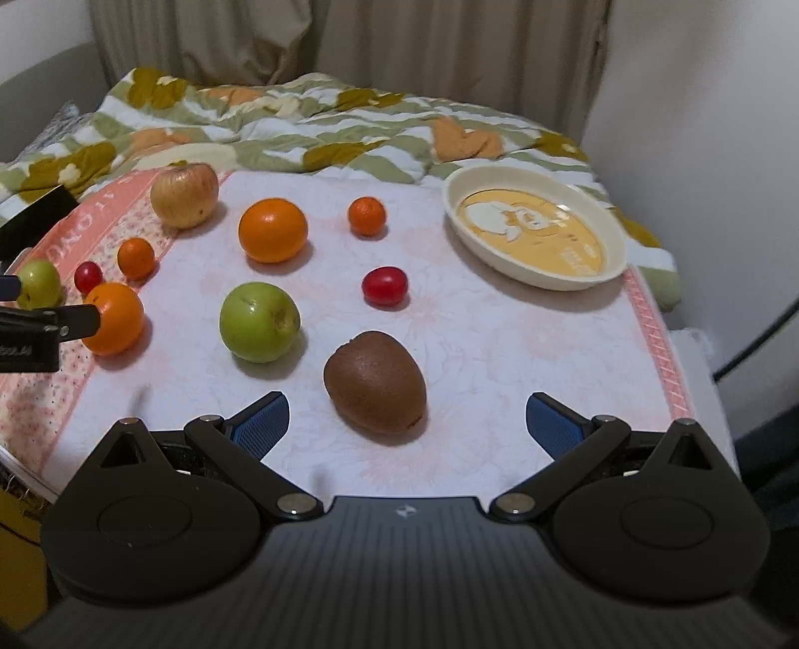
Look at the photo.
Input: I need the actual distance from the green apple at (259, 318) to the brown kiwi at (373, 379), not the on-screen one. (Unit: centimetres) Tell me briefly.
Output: 7.8 centimeters
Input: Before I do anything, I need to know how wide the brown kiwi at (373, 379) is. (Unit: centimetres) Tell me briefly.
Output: I'd put it at 5.3 centimeters.
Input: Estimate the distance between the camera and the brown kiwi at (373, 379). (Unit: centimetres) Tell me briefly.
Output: Close to 20.2 centimeters.
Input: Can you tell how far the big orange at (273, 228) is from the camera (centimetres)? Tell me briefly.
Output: Its depth is about 28.0 centimeters.
